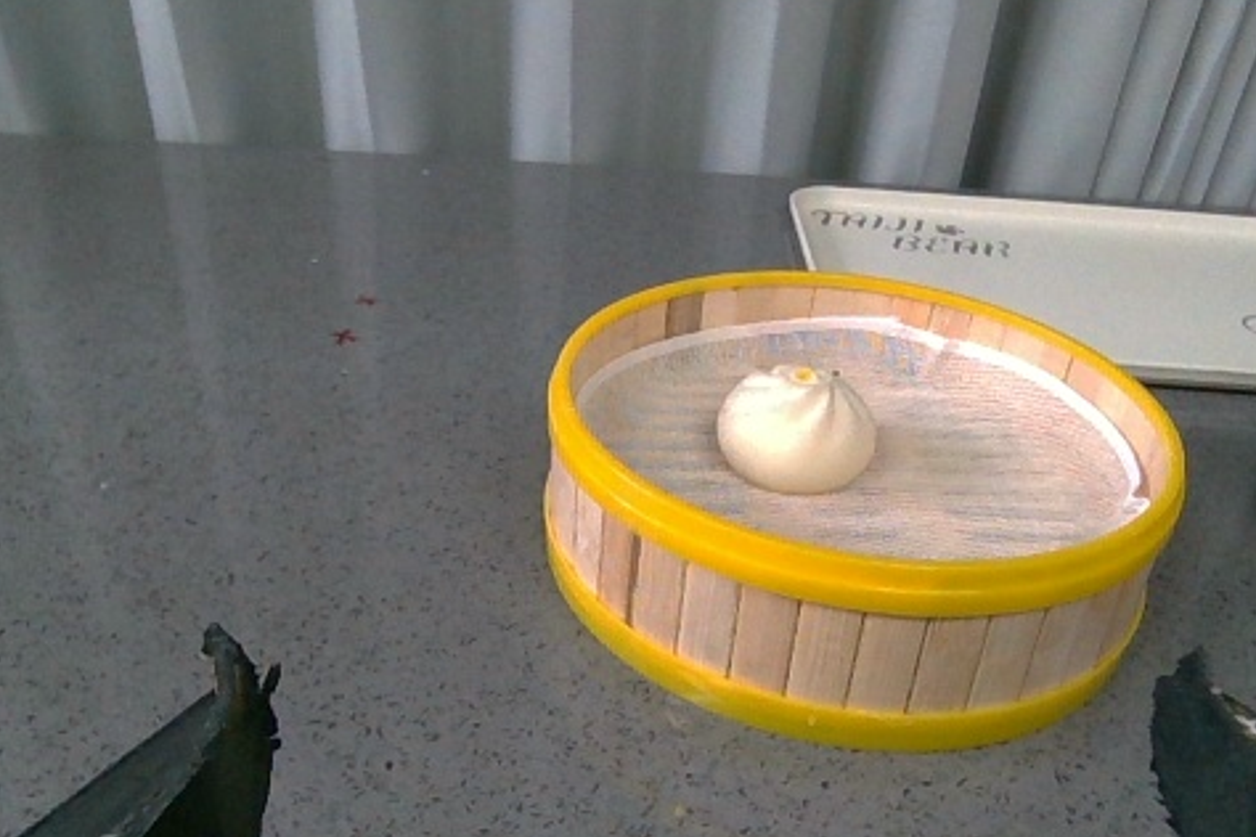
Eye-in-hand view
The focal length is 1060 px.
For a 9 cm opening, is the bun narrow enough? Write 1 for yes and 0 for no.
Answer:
1
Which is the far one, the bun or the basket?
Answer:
bun
